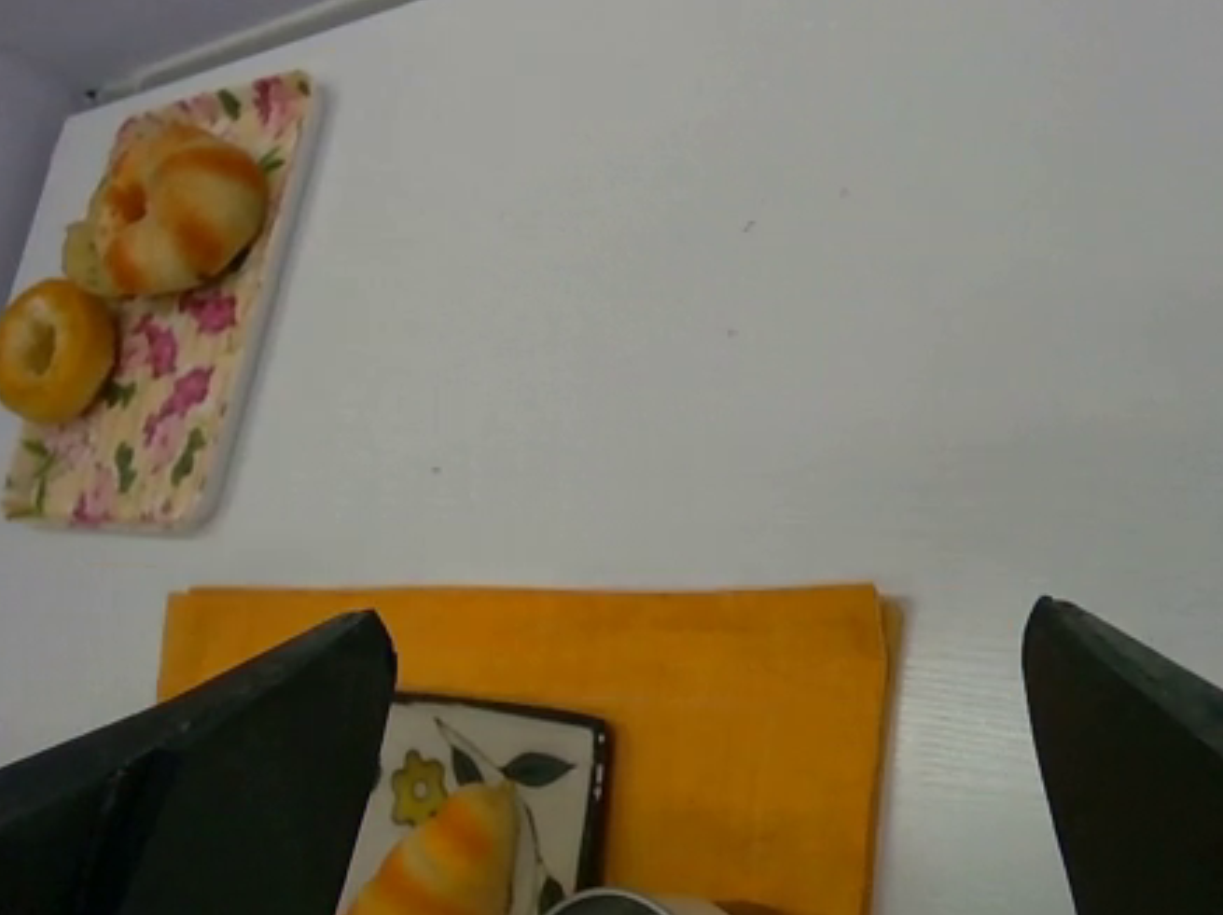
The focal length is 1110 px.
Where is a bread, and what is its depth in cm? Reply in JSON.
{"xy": [51, 351], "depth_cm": 69.8}
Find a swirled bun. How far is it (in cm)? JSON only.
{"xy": [174, 211], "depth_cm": 62.7}
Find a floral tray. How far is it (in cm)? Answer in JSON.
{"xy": [138, 463], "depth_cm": 66.2}
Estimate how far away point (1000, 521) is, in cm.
39.0
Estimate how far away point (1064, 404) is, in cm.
39.1
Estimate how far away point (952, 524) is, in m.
0.399
